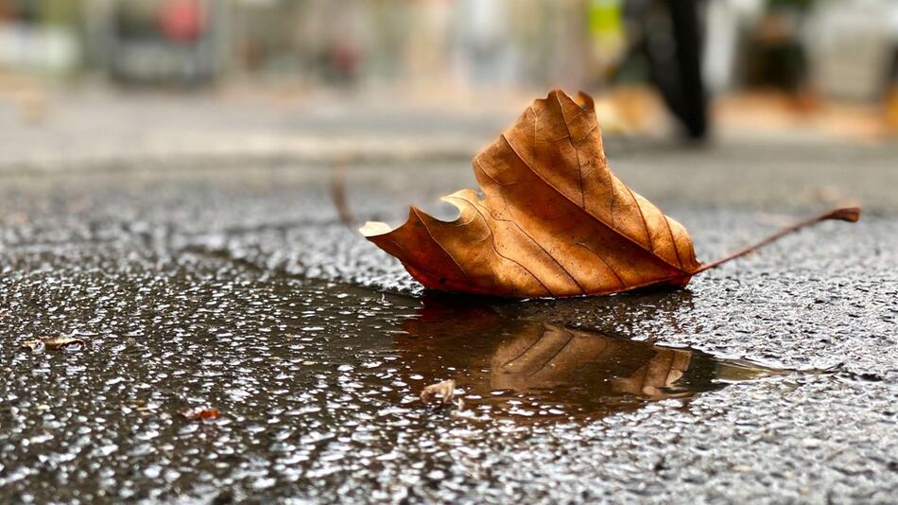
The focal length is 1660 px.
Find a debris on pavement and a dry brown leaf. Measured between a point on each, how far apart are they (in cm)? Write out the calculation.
Debris on pavement: at (53, 343), depth ≈ 50.5 cm
Dry brown leaf: at (549, 218), depth ≈ 56.7 cm
Difference in the image plane ≈ 15.9 cm
Depth difference = 56.7 - 50.5 = 6.2 cm
Distance = √(difference in the image plane² + depth difference²) = √(15.9² + 6.2²) = 17.1 cm
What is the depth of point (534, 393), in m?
0.47
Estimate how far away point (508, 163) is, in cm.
56.2
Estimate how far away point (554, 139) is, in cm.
55.6
